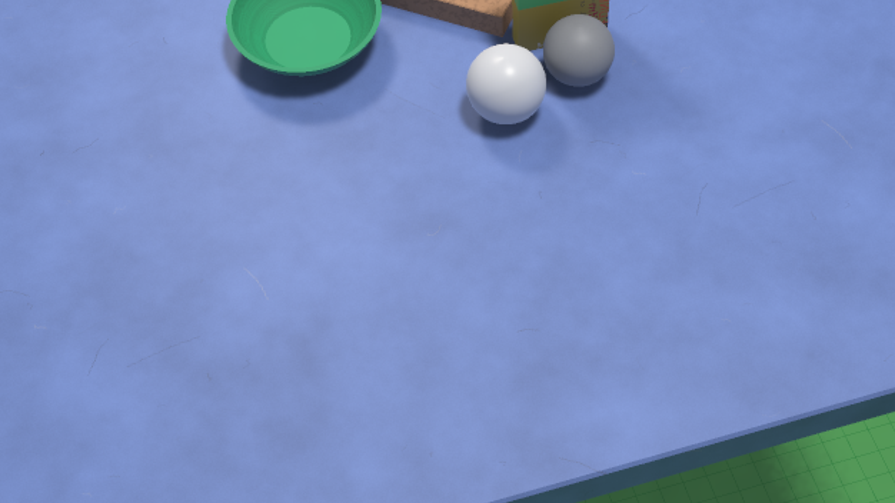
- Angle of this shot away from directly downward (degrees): 35
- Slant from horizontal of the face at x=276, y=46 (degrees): 0
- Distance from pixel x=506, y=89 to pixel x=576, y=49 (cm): 6
